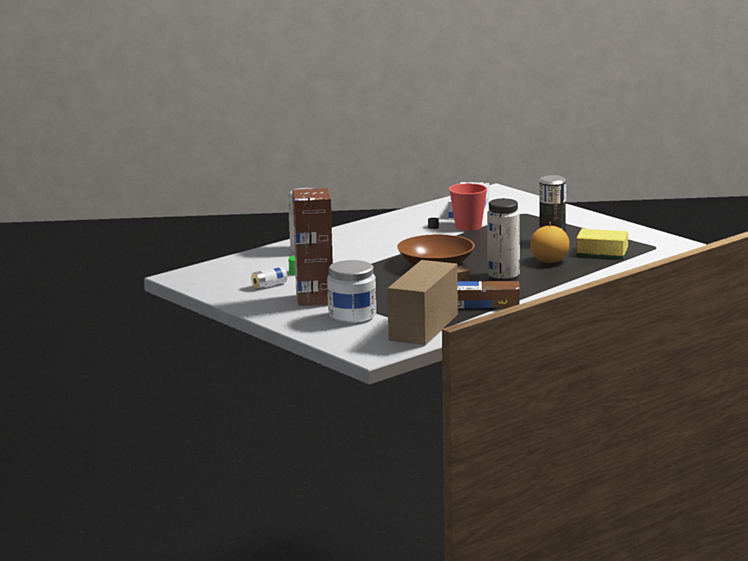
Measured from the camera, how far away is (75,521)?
207.79 inches

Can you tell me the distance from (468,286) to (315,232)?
0.971ft

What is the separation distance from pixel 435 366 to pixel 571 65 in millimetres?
1793

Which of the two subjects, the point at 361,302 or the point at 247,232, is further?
the point at 247,232

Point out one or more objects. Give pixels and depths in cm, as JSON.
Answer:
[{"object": "bowl", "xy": [435, 248], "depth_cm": 416.6}, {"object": "jar", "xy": [351, 291], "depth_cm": 379.1}]

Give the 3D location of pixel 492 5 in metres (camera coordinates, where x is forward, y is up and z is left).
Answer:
(7.522, 0.972, -0.417)

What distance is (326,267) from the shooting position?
3890 millimetres

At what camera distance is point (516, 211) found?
13.100ft

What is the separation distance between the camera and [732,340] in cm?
386.8

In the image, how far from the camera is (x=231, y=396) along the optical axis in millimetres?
6040

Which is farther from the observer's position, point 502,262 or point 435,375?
point 435,375

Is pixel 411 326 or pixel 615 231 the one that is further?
pixel 615 231

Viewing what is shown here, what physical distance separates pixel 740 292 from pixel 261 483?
6.376 feet

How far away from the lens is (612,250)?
4.122 metres

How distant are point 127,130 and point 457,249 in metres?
3.641

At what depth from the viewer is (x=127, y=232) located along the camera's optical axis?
7.542m

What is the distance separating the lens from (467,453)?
3.484 metres

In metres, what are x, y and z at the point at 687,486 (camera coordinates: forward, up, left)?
(3.884, -0.376, -0.572)
